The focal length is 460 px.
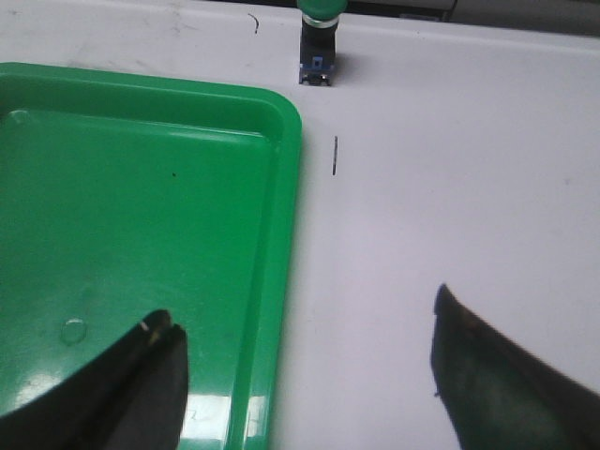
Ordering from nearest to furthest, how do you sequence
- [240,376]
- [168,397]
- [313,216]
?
[168,397], [240,376], [313,216]

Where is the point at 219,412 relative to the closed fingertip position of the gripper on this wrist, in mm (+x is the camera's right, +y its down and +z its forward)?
(-49, 86, 161)

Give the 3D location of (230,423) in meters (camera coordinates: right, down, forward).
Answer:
(-0.039, 0.123, 0.273)

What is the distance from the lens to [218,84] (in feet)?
1.18

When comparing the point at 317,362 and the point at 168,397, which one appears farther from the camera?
the point at 317,362

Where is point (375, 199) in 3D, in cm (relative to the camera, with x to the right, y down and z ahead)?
(6.0, -1.2, 35.5)

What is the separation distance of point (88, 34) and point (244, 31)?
14.0 cm

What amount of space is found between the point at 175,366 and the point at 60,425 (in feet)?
0.14

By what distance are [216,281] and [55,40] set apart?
0.28 meters

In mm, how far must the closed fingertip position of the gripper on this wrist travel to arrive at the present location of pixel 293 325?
192

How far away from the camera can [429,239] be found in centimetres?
34.2

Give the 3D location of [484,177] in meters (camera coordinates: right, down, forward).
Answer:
(0.149, -0.029, 0.370)

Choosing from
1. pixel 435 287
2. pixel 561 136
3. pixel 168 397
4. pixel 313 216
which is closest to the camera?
pixel 168 397

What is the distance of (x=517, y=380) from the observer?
7.7 cm

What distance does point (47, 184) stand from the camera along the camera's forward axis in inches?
13.52

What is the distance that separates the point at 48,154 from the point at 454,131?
1.068ft

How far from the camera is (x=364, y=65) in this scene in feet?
1.39

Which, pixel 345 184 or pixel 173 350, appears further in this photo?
pixel 345 184

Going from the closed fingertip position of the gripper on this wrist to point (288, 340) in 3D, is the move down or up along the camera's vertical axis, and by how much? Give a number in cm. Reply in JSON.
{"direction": "down", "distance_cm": 5.0}

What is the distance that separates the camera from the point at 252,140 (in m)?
0.37

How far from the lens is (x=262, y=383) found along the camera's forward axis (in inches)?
10.22

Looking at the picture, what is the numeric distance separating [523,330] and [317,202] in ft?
0.55

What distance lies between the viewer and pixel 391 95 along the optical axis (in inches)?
16.02

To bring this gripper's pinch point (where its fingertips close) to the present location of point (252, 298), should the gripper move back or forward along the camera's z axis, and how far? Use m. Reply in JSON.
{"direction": "forward", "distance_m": 0.187}

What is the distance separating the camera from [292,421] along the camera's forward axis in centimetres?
27.8

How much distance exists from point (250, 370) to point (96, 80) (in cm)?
24.8
